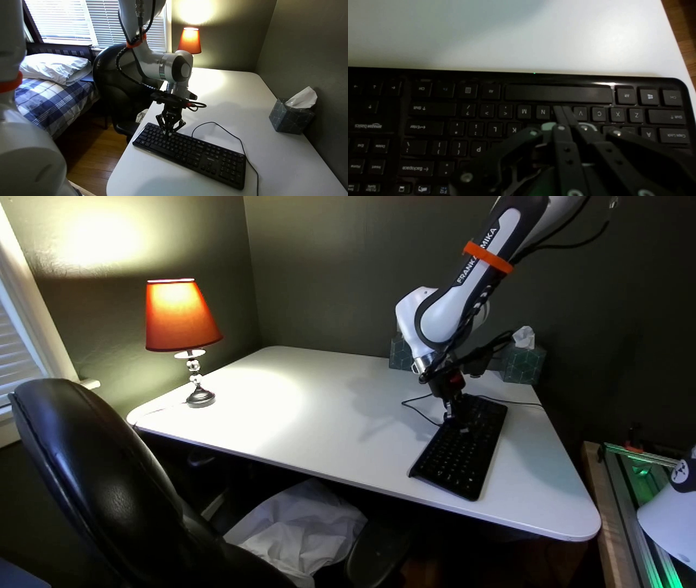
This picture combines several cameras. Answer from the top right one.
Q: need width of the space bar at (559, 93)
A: 0.7 inches.
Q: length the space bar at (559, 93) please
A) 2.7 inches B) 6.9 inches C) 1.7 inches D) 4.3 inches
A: D)
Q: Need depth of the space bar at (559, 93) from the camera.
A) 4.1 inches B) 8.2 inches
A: B)
